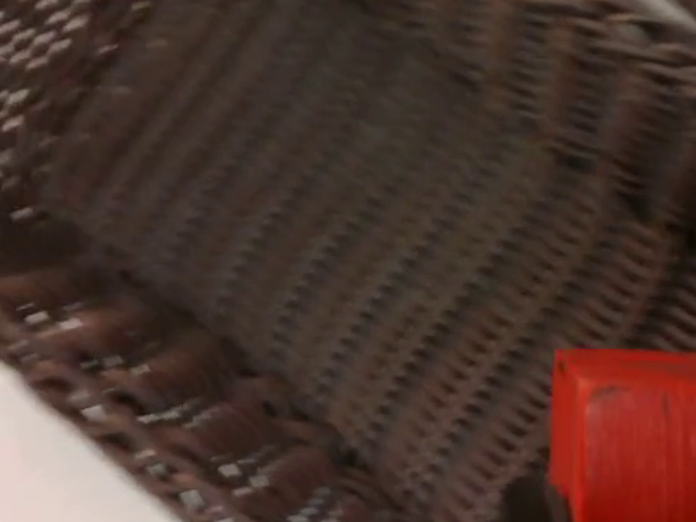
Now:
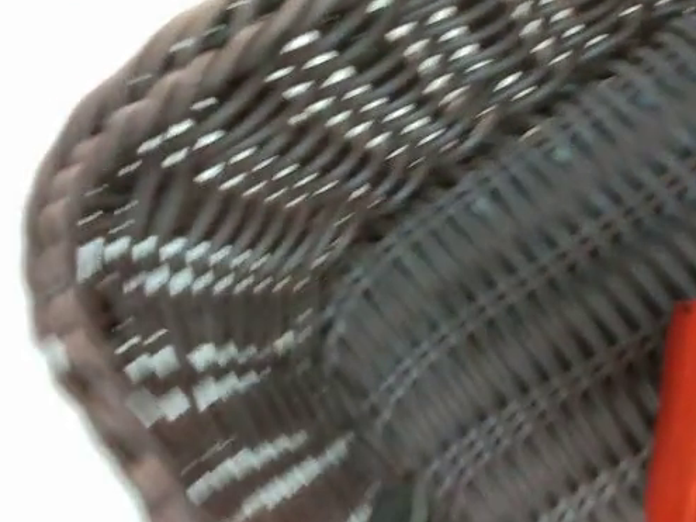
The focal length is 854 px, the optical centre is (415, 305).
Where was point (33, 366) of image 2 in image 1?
out of view
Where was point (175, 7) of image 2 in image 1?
out of view
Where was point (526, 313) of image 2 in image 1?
[166, 142]
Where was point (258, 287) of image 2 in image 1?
out of view
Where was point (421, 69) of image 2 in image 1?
[40, 6]
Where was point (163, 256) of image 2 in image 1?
out of view
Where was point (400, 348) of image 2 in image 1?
[96, 192]
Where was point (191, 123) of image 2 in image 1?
out of view
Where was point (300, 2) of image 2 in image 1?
out of view
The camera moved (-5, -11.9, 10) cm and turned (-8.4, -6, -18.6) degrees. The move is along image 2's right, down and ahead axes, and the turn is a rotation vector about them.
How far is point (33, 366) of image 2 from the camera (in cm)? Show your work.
Same point in image 1: out of view, so can't triangulate
Estimated depth ≈ 22.4 cm
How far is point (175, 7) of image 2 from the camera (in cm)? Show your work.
Same point in image 1: out of view, so can't triangulate
Estimated depth ≈ 21.7 cm
